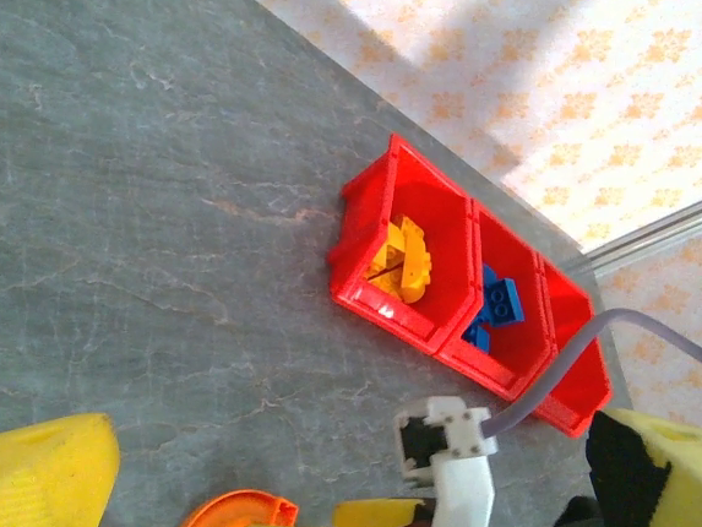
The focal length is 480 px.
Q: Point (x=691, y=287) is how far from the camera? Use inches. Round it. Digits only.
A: 33
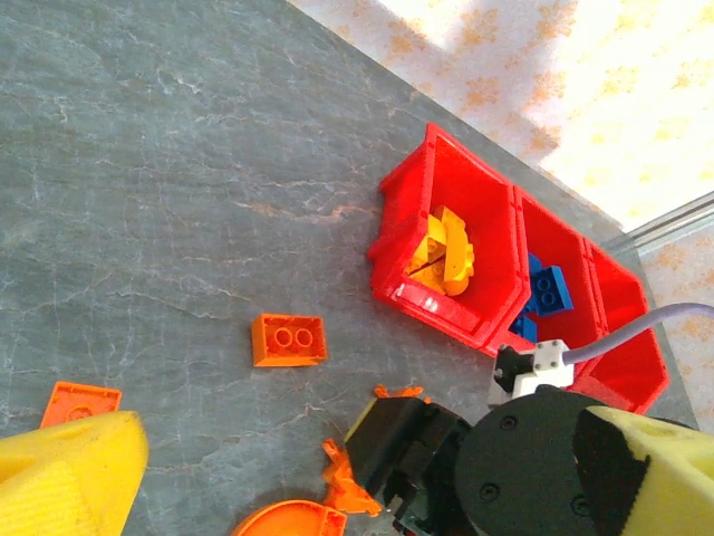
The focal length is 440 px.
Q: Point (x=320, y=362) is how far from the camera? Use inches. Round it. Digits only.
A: 12
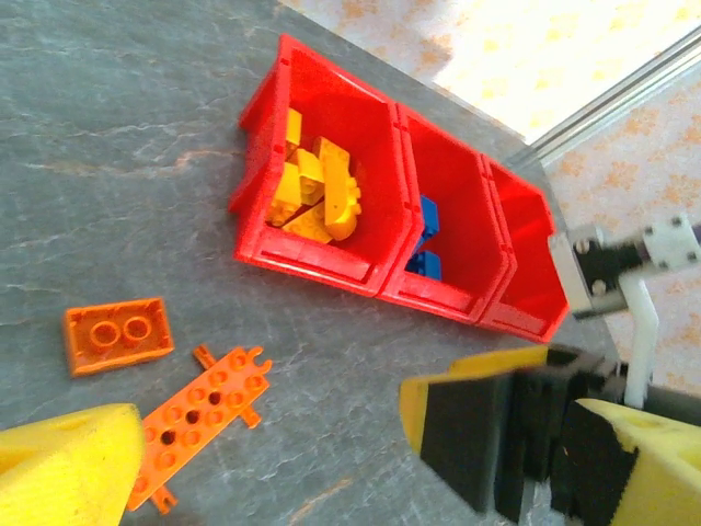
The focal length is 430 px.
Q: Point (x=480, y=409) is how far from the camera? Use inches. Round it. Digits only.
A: 7
